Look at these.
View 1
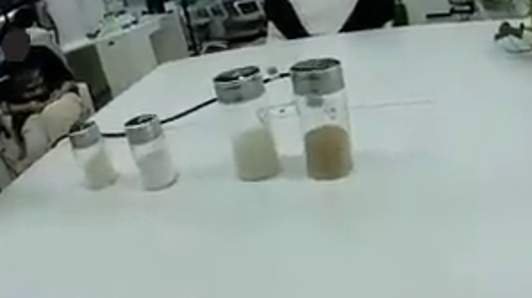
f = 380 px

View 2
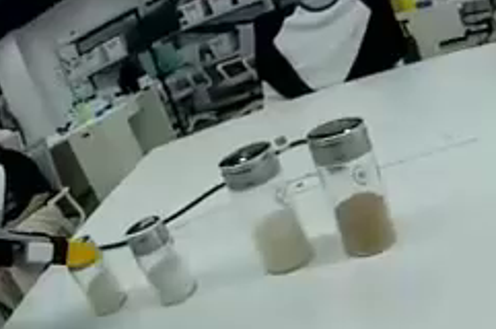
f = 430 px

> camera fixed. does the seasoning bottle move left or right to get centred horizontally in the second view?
left
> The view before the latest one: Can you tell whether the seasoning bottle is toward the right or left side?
left
